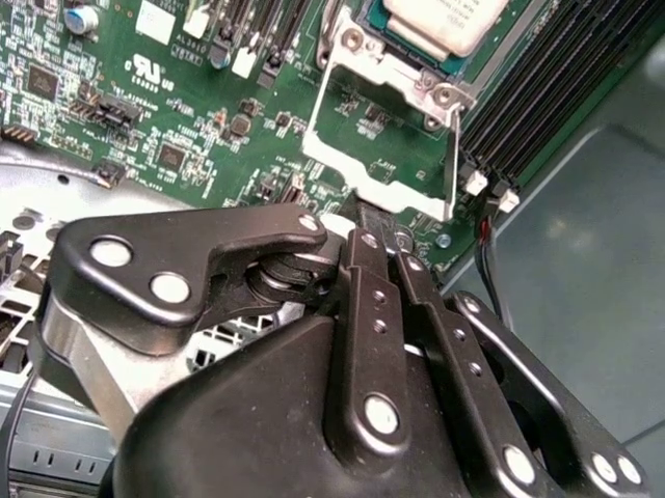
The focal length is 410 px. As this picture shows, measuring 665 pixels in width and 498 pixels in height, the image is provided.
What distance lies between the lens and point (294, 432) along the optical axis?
6.0 centimetres

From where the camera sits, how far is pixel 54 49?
16.5 cm

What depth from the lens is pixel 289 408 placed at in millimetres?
63

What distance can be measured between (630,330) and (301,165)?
0.484 feet

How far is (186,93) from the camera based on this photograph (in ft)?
0.58

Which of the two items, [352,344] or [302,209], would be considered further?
[302,209]

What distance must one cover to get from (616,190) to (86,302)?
0.19m

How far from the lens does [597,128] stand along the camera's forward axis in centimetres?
18.4

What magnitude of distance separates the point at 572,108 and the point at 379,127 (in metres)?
0.09

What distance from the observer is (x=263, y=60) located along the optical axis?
163 millimetres

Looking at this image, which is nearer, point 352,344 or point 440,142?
point 352,344

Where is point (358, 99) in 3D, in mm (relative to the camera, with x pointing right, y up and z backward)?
(12, 66, -182)

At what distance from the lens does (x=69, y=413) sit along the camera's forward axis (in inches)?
6.80

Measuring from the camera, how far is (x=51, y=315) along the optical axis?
0.07 m

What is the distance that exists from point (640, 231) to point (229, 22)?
0.17 metres

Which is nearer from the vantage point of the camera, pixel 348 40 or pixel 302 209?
pixel 302 209

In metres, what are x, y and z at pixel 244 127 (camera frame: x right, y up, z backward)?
(-0.039, 0.054, -0.185)

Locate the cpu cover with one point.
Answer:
[387,189]
